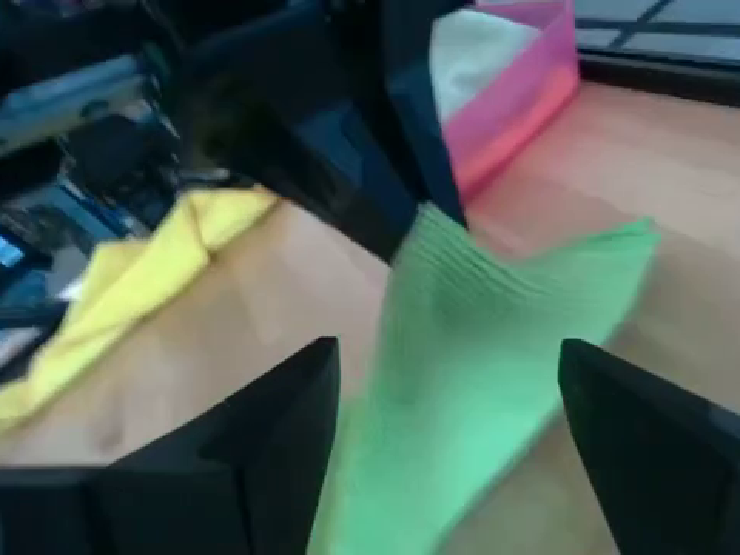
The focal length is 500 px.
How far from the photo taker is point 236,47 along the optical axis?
0.10 m

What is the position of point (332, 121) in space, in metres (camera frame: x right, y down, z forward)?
(-0.008, -0.036, 0.115)

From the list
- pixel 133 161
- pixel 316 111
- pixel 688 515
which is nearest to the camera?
pixel 688 515

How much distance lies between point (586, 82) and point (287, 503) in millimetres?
414

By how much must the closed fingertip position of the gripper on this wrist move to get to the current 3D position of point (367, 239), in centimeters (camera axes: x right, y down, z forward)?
(-2.0, -2.8, 2.6)

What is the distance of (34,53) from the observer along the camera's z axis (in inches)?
3.82

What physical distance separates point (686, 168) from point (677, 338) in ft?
0.39

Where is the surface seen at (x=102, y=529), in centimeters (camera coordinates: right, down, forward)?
(-1.9, 1.8, 3.6)

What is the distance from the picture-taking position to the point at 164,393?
0.43 meters

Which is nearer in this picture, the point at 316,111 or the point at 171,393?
the point at 316,111

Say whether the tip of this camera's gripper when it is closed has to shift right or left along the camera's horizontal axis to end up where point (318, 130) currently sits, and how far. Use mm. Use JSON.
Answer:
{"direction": "left", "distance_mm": 31}

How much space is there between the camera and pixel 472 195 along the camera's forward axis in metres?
0.37

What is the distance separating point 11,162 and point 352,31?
3.26 inches

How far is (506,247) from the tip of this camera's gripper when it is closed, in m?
0.23

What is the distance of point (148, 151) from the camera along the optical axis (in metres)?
0.51

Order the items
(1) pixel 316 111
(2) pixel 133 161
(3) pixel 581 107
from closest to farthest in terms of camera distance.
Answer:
(1) pixel 316 111 < (3) pixel 581 107 < (2) pixel 133 161

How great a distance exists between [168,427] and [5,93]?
34.7cm

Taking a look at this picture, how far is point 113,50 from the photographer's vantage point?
4.17 inches

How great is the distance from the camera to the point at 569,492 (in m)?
0.21

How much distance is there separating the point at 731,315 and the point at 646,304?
0.123 ft

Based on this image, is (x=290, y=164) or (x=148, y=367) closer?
(x=290, y=164)

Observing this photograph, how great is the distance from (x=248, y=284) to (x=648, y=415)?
429 millimetres

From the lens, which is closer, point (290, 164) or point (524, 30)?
point (290, 164)

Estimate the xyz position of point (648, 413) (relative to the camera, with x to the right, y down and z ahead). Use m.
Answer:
(0.041, 0.020, 0.070)

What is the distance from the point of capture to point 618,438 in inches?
3.07

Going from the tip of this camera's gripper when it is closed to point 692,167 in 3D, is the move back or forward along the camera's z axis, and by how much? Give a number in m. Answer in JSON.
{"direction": "forward", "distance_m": 0.170}

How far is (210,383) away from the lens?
405 mm
